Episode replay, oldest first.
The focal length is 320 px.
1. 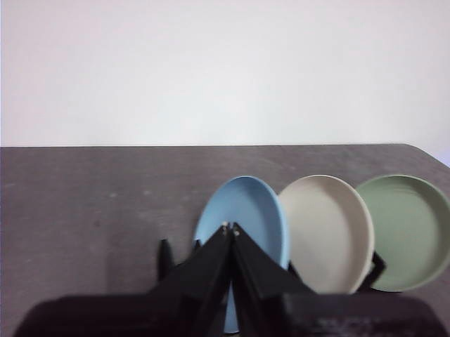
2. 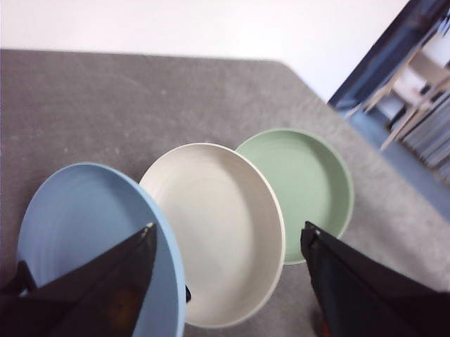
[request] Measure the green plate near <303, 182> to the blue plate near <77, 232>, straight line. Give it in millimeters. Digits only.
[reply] 330
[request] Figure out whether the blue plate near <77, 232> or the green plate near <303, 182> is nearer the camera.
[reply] blue plate
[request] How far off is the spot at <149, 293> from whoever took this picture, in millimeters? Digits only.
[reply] 254
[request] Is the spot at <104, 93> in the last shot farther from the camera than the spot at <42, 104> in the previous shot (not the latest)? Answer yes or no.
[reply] No.
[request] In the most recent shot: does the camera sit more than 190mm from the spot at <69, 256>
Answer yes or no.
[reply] Yes.
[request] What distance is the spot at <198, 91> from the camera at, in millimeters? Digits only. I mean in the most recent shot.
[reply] 729
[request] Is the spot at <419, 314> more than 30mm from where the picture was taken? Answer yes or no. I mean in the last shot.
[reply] Yes.
